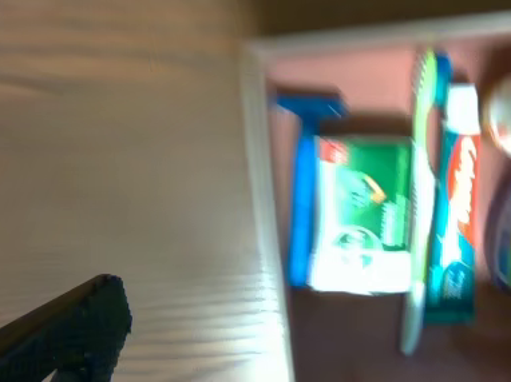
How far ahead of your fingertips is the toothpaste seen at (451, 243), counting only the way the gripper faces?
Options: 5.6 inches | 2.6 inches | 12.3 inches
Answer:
5.6 inches
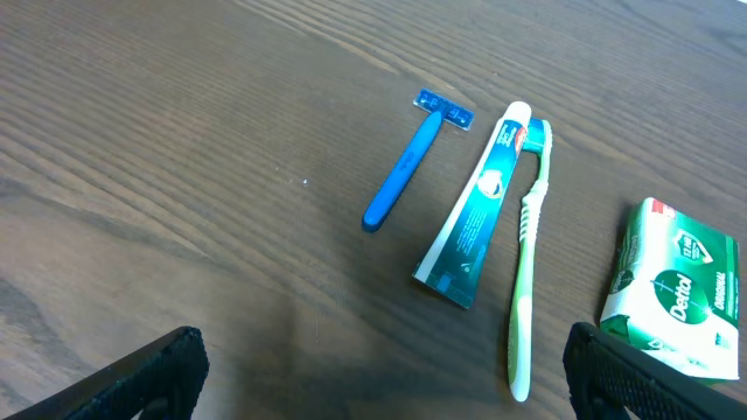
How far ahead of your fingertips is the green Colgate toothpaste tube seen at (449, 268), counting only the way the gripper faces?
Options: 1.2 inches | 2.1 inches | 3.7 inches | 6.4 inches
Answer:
3.7 inches
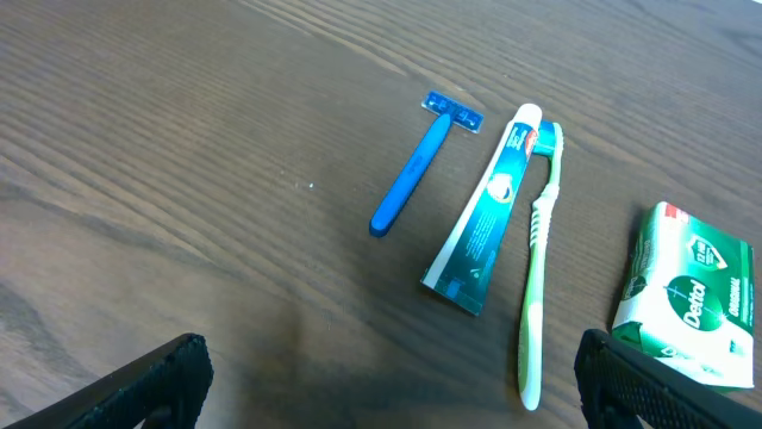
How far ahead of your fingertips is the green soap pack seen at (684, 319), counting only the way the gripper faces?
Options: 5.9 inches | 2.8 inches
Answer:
2.8 inches
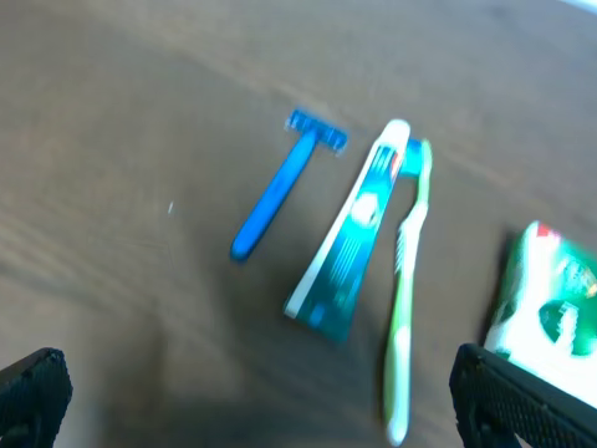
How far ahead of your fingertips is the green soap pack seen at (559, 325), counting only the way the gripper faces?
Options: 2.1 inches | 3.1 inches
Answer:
3.1 inches
